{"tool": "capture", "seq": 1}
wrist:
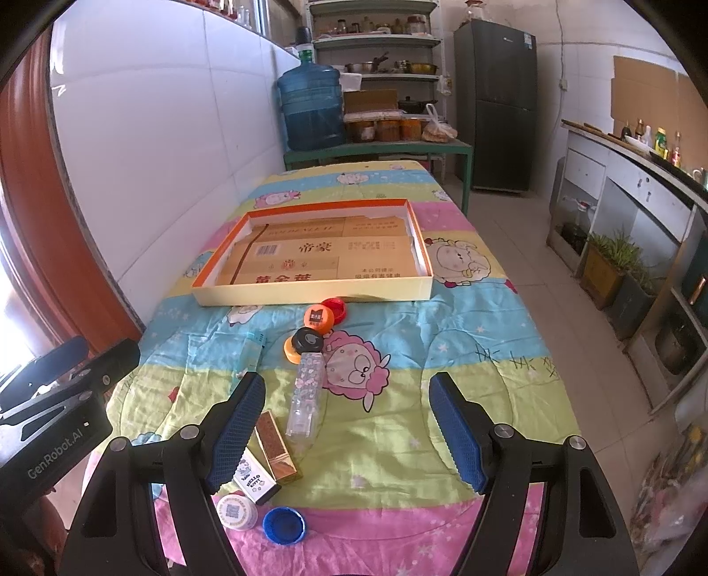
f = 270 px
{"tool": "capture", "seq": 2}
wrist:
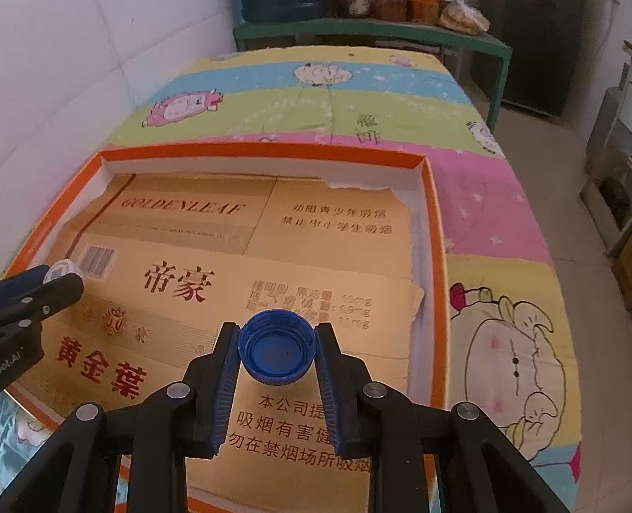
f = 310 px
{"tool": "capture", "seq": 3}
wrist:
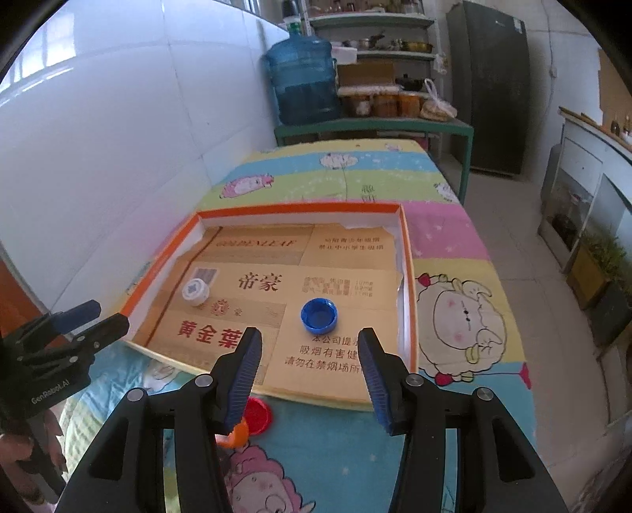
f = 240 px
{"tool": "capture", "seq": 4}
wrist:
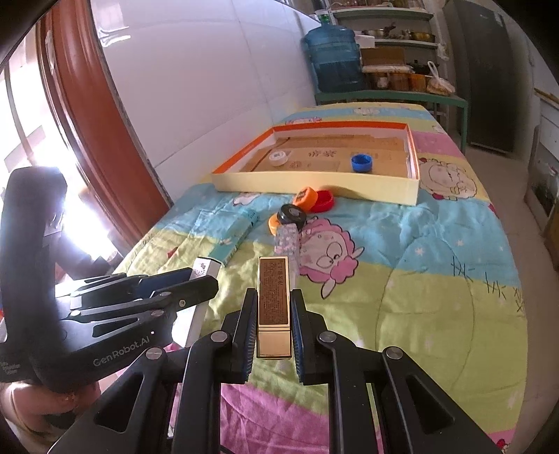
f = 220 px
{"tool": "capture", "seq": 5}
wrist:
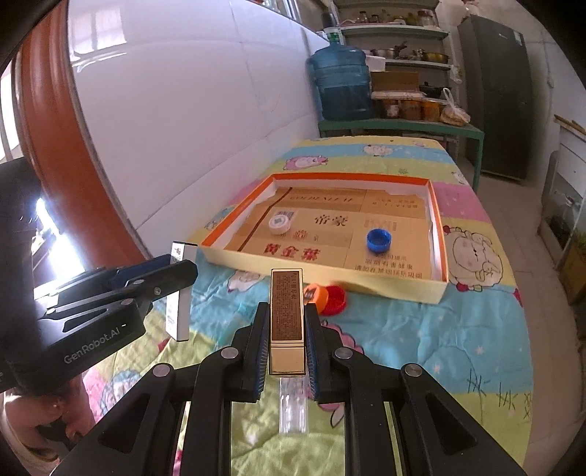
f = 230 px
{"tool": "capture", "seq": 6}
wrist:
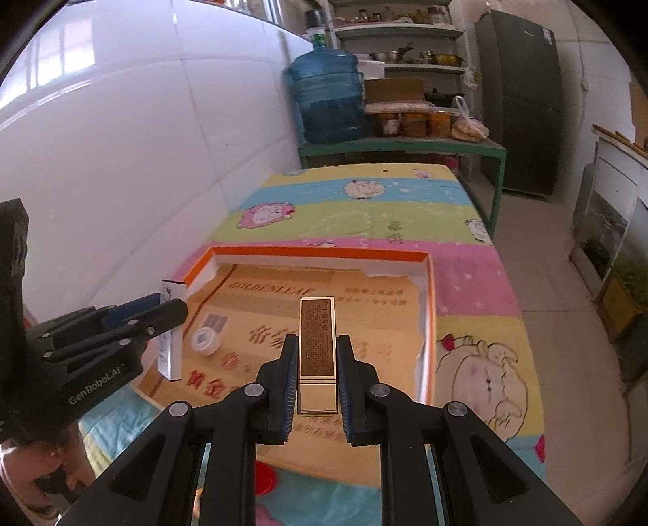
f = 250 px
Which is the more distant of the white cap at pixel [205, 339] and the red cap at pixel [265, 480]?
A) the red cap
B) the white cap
B)
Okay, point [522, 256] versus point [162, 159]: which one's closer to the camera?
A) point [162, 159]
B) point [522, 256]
A)
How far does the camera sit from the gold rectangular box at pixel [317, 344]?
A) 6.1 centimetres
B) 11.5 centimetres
B)
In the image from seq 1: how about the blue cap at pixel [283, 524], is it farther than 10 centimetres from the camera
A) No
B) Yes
B)
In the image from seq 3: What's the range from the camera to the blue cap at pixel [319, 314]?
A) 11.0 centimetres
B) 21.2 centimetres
B)
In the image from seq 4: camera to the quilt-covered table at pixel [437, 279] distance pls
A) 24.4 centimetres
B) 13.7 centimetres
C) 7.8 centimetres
B)
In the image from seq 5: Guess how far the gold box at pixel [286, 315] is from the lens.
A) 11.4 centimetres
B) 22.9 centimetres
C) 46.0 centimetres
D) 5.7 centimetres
A)
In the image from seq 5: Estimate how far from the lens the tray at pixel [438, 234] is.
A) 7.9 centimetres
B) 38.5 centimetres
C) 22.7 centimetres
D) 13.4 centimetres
C)
